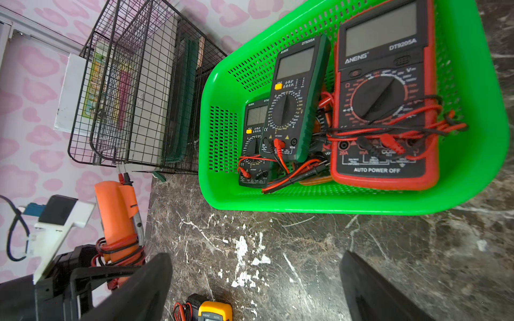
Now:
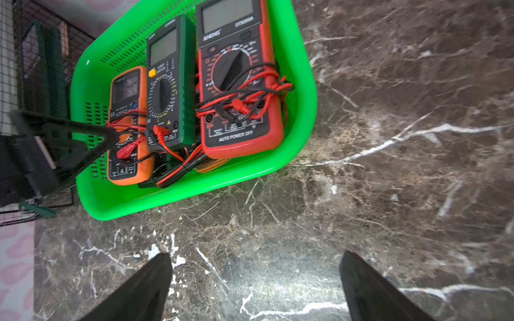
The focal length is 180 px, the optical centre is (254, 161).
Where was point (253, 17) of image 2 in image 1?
[416, 39]
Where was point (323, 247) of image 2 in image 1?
[451, 309]
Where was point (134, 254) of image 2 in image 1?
[223, 239]
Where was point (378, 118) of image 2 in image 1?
out of view
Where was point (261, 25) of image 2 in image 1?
[427, 49]
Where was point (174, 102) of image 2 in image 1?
[296, 120]
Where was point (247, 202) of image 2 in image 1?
[348, 226]
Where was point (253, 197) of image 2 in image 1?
[358, 222]
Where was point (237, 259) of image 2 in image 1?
[327, 281]
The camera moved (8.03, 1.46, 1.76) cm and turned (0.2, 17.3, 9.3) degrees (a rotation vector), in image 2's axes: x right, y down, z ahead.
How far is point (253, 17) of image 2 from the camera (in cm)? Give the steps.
Match in image 1: (416, 39)
Lens distortion: small, but non-square pixels can throw off triangulation
Depth by eye ≈ 19.0 cm
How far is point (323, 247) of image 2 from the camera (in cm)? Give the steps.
Match in image 1: (451, 309)
Lens distortion: small, but non-square pixels can throw off triangulation
Depth by eye ≈ 24.4 cm
